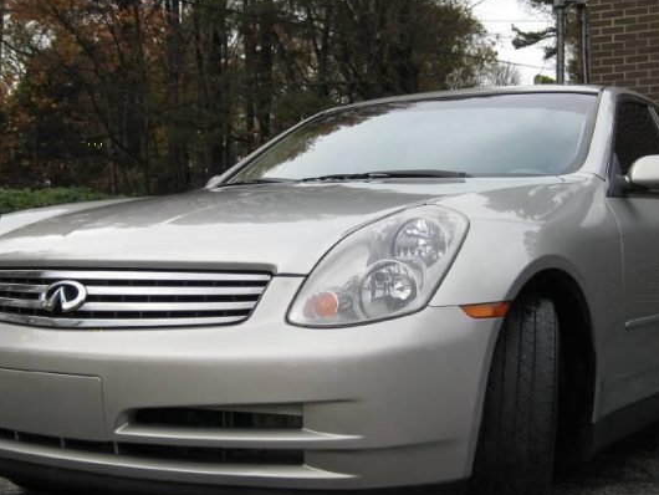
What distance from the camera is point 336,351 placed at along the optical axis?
89.0 inches

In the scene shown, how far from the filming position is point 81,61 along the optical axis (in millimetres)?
25866

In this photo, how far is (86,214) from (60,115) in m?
25.0

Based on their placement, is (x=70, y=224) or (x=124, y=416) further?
(x=70, y=224)

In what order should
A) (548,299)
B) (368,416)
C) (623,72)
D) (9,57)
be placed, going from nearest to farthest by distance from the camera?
(368,416)
(548,299)
(623,72)
(9,57)

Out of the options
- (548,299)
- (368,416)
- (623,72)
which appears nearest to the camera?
(368,416)

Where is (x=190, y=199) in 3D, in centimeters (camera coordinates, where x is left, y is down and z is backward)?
(45, -16, -330)

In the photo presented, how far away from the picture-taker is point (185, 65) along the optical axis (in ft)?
79.8

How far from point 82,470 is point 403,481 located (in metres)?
0.78

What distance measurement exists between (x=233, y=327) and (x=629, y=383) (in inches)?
61.2

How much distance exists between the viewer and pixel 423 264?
2.44 metres

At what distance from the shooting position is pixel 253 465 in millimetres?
2326

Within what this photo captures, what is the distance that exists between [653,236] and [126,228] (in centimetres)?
188

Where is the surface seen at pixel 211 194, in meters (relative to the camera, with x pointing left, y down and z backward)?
(0.40, -0.18, -3.41)

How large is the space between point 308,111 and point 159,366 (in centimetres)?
2076

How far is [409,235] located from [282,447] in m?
0.62

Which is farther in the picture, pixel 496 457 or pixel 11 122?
pixel 11 122

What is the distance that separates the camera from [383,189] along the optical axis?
307 cm

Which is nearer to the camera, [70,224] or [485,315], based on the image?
[485,315]

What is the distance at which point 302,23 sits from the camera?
76.1 feet

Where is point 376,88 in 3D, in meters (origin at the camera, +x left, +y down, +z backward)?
(-1.08, -3.66, -23.32)

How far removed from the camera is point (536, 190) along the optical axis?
298 centimetres

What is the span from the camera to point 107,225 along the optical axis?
112 inches
